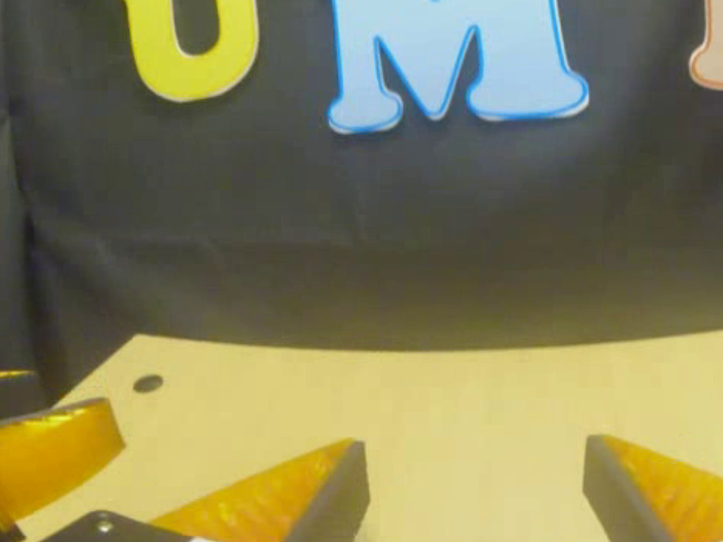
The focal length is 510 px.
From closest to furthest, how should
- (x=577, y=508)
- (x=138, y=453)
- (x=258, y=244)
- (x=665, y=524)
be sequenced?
1. (x=665, y=524)
2. (x=577, y=508)
3. (x=138, y=453)
4. (x=258, y=244)

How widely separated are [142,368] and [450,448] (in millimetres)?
531

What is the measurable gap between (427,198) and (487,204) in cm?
7.9

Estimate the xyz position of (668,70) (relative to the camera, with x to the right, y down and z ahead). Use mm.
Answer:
(345, -261, 449)

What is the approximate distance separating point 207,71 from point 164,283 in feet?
1.408

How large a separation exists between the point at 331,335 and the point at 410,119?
0.402m

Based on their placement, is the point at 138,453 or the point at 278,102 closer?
the point at 138,453

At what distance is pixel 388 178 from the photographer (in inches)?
25.16

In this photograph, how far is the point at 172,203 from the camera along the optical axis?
2.595ft

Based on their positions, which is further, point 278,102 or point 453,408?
point 278,102

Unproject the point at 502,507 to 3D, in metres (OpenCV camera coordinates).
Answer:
(0.119, 0.264, 0.420)

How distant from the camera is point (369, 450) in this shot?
539mm

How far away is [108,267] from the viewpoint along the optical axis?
0.917 meters

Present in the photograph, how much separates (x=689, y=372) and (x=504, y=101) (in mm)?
447

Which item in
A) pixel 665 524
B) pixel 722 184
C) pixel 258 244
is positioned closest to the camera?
pixel 665 524

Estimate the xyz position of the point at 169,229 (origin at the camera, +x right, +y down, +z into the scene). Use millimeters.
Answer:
(-337, -71, 818)

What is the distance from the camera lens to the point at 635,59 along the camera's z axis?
1.501 ft

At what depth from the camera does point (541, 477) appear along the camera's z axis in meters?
0.441

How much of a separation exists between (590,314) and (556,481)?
29.5cm

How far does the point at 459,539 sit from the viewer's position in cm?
39.6

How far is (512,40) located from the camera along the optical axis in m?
0.497

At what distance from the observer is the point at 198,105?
2.293 ft

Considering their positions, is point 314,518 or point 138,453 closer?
point 314,518
